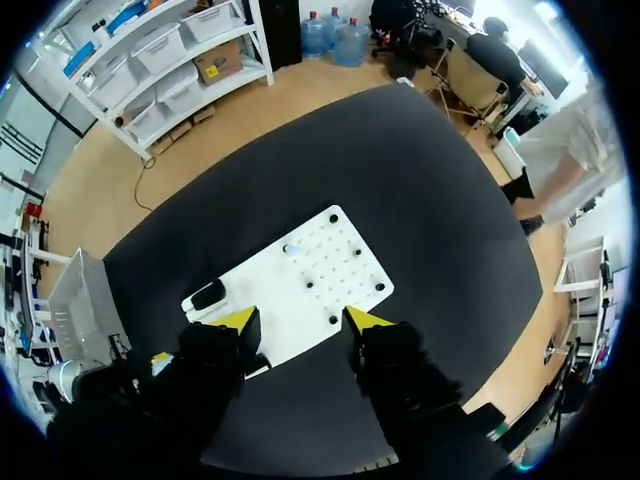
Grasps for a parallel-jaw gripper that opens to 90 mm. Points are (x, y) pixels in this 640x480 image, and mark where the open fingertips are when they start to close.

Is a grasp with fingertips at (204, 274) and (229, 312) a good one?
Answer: Yes

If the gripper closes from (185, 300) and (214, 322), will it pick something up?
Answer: No

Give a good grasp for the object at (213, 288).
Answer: [[207, 280], [220, 309]]

